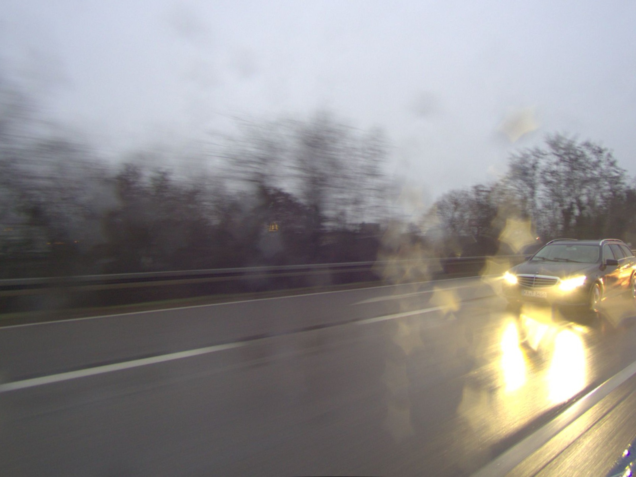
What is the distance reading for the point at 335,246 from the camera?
671 inches

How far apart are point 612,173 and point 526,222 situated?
30.3 feet

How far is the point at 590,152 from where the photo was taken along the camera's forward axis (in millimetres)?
30569

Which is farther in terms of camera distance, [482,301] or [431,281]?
[431,281]

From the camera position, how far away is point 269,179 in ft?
45.2

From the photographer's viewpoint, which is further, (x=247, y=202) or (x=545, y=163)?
(x=545, y=163)

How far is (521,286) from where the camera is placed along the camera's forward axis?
8.42 m

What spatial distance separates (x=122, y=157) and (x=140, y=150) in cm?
55

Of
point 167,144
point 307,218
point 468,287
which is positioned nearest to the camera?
point 468,287

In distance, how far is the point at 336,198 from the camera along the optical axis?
60.7 ft

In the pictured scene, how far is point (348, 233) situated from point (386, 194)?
13.9 ft

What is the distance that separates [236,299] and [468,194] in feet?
80.0

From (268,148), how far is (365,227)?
7.06m

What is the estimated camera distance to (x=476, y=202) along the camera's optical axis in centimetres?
2919

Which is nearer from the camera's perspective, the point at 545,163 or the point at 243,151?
the point at 243,151

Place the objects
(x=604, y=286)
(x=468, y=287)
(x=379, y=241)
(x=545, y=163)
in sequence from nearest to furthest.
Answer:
(x=604, y=286), (x=468, y=287), (x=379, y=241), (x=545, y=163)

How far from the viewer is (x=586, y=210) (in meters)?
37.2

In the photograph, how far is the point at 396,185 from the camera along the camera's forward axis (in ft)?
63.1

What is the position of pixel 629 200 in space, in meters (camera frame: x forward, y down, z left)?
(34.06, -3.24, -28.06)

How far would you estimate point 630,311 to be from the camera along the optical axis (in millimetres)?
7810

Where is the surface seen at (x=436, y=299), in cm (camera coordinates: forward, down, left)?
(934, 141, -285)

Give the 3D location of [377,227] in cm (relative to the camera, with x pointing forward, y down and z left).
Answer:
(1710, -45, -260)

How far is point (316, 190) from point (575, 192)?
1086 inches
